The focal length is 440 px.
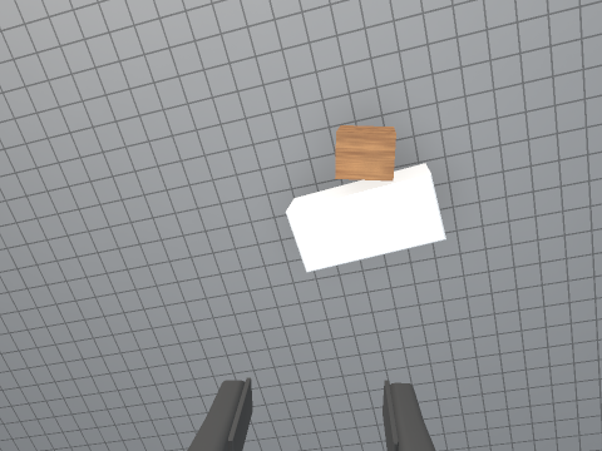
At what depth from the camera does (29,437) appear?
1.761 feet

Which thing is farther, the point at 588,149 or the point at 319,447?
the point at 319,447

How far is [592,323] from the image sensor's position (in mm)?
381

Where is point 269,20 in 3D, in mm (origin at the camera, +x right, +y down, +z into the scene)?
(-24, -158, 343)

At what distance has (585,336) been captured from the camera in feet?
1.268

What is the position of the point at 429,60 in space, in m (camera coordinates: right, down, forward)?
(0.100, -0.128, 0.333)

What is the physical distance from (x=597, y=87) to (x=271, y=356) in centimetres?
37.3

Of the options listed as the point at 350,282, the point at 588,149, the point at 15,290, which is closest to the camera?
the point at 588,149

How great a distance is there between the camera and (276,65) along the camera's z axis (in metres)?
0.353

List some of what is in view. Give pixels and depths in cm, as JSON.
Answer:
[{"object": "block", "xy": [366, 219], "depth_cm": 34.0}]

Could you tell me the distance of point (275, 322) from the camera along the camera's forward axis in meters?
0.434

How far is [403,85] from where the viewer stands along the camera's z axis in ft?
1.122

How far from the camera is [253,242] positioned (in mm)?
408

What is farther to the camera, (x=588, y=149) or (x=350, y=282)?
(x=350, y=282)

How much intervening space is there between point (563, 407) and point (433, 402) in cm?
12.8

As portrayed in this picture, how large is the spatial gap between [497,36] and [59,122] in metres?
0.367

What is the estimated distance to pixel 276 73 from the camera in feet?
1.165

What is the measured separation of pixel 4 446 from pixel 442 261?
1.798ft
